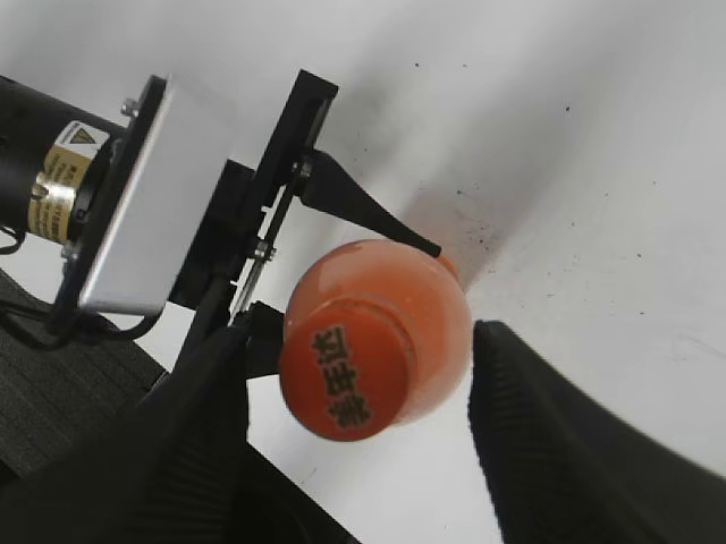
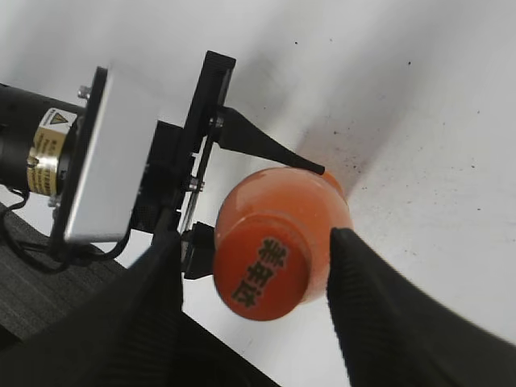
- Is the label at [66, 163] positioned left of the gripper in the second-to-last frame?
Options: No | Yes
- Yes
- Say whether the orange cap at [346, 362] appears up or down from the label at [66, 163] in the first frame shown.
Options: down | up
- down
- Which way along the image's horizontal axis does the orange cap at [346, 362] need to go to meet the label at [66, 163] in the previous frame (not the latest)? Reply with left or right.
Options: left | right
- left
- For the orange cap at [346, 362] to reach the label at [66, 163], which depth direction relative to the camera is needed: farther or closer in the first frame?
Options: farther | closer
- farther
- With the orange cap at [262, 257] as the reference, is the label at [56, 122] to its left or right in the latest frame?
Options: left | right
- left
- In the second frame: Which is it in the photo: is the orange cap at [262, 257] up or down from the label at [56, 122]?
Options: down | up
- down
